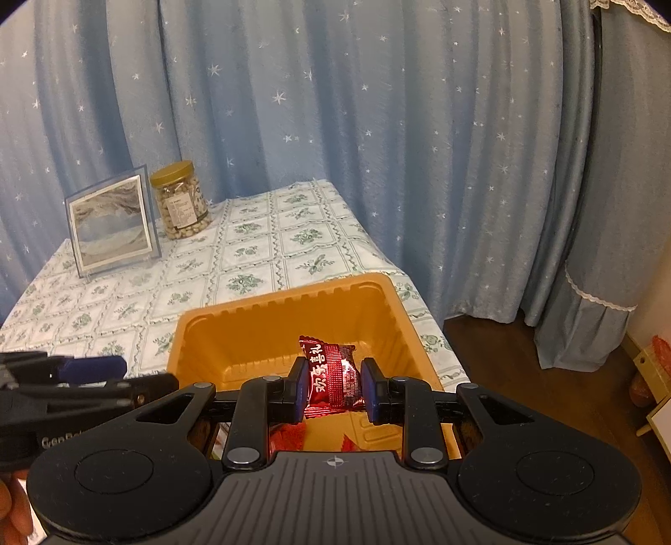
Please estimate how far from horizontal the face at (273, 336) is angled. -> about 74°
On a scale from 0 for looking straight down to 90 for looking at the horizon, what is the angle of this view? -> about 54°
